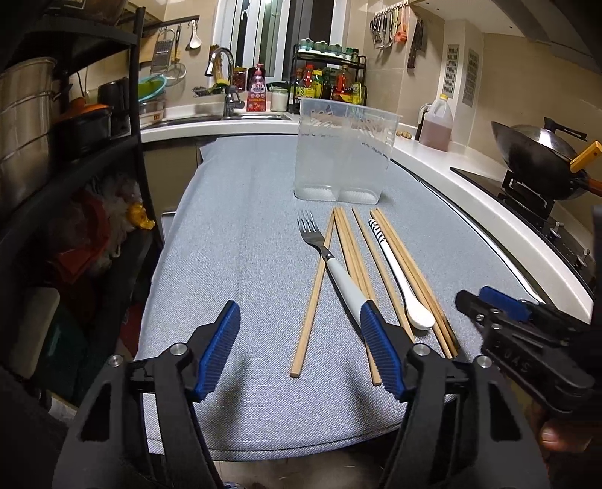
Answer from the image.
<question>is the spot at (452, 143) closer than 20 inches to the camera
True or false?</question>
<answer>false</answer>
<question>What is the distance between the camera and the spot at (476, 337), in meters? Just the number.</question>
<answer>0.164</answer>
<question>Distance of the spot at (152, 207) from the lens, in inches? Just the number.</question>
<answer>30.4</answer>
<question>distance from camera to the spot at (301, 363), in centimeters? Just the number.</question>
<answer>14.4</answer>
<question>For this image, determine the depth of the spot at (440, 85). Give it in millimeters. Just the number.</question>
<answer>757</answer>
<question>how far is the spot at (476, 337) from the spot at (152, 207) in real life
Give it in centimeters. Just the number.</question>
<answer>100.6</answer>
